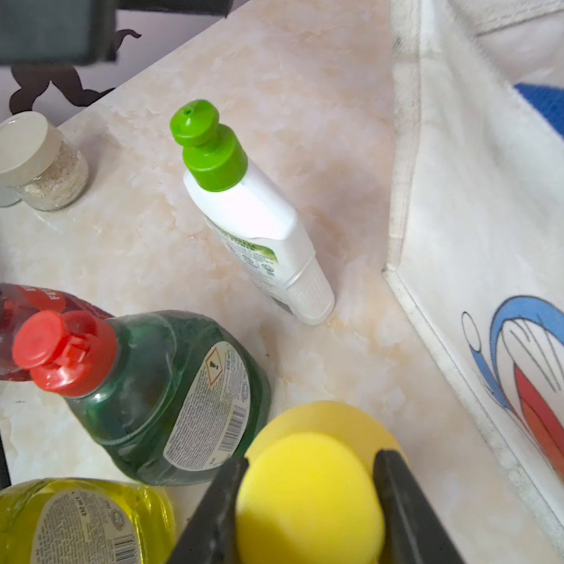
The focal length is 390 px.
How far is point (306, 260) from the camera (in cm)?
25.6
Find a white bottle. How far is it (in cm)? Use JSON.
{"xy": [247, 208], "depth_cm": 21.7}
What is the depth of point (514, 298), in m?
0.169
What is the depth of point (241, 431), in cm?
27.5
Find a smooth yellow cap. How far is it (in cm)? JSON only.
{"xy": [310, 524], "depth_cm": 7.2}
